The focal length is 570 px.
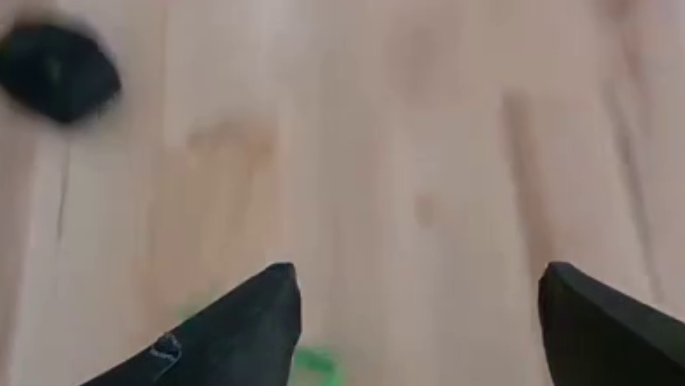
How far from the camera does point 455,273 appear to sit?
0.657 feet

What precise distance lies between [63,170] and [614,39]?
22.5 centimetres

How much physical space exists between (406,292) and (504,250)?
0.128 feet

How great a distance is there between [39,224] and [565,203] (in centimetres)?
19.2

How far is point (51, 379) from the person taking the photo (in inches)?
7.51

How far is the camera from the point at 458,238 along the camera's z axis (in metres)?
0.205

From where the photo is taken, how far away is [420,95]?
0.225 metres

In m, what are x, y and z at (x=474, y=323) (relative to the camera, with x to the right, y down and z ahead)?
(0.046, 0.045, 0.194)

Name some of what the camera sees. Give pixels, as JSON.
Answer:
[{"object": "nearer-to-centre green band", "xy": [311, 371]}]

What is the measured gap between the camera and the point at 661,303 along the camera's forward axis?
0.640 feet

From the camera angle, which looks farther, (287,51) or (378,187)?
(287,51)

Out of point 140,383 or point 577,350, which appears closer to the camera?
point 140,383

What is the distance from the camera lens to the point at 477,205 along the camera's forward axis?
0.209 m

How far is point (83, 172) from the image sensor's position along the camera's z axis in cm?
21.5

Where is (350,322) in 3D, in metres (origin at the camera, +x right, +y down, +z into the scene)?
(0.003, 0.044, 0.195)

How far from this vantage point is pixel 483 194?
0.210 m

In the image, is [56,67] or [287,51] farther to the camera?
[287,51]

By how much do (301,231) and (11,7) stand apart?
0.508ft
